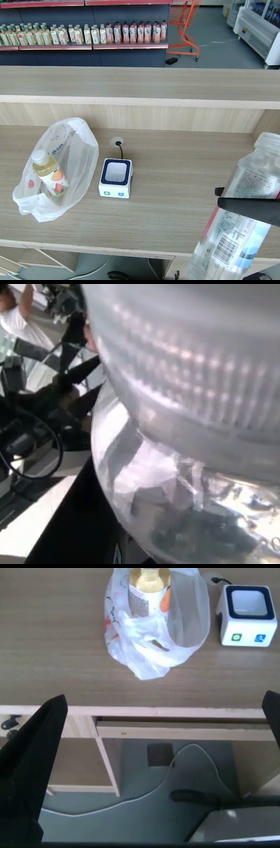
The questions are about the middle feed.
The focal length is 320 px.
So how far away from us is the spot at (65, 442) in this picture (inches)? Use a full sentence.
From the lens, the spot at (65, 442) is about 22.4 in away.
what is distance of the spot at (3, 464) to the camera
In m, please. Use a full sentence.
Seen from the camera, the spot at (3, 464) lies at a depth of 0.576 m.
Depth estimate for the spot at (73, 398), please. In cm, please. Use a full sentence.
The estimated depth of the spot at (73, 398) from the camera is 57.0 cm.
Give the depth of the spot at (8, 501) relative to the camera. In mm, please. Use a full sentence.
Relative to the camera, the spot at (8, 501) sits at a depth of 612 mm.
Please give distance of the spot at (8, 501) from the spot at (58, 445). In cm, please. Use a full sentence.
The straight-line distance between the spot at (8, 501) and the spot at (58, 445) is 15.3 cm.
